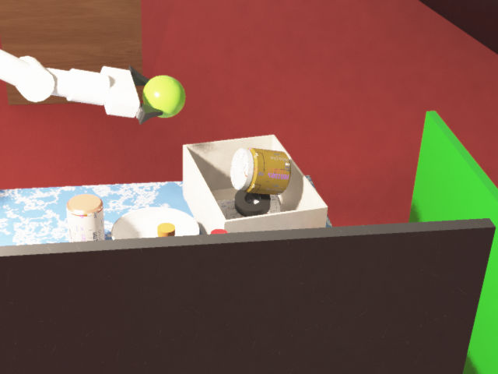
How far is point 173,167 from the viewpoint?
3623mm

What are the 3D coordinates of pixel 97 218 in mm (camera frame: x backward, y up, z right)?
(-1525, -57, -275)

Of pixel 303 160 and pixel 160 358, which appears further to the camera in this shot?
pixel 303 160

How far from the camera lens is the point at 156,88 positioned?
63.31 inches

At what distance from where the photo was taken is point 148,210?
65.47 inches

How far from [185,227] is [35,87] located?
0.392 meters

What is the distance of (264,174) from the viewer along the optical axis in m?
1.598

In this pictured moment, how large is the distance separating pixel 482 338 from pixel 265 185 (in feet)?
1.707

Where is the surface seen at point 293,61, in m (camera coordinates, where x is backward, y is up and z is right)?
(-4.720, 0.707, 0.252)

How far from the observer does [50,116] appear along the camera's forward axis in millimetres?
4000

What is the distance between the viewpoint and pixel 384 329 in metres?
1.059

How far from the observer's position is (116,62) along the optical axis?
406.0cm

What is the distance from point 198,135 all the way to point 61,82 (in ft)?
7.785

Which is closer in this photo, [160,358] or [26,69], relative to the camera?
[160,358]

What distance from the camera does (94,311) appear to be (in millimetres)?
970

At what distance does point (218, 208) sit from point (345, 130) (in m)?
2.535

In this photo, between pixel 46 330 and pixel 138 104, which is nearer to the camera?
pixel 46 330

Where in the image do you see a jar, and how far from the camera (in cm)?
(261, 171), 159.4 cm
